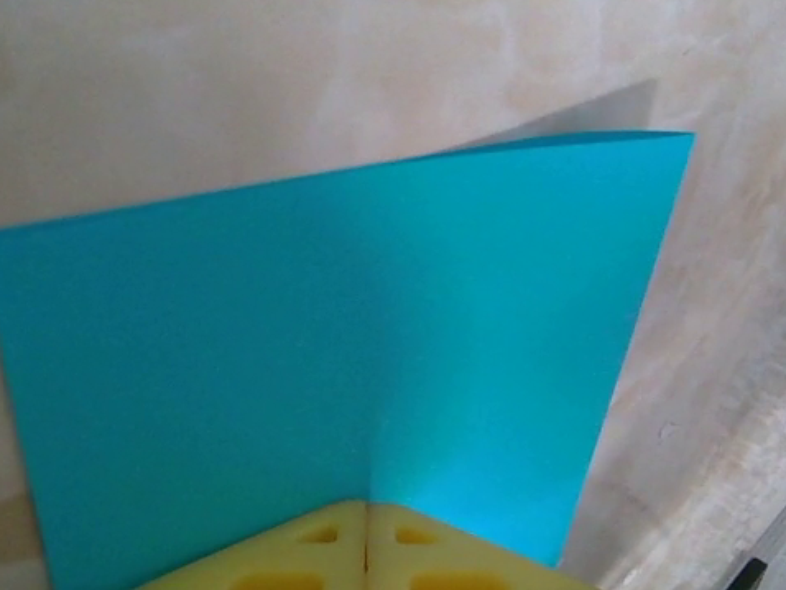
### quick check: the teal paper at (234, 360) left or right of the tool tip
Left.

